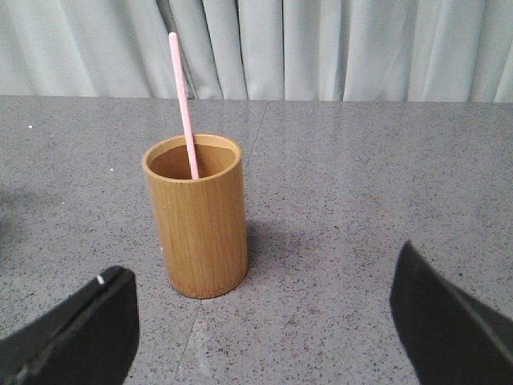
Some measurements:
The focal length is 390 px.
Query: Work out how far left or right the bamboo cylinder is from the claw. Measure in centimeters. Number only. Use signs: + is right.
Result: -4.7
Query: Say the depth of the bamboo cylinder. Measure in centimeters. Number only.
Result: 31.3
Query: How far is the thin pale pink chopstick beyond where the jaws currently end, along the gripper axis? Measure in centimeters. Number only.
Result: 23.8
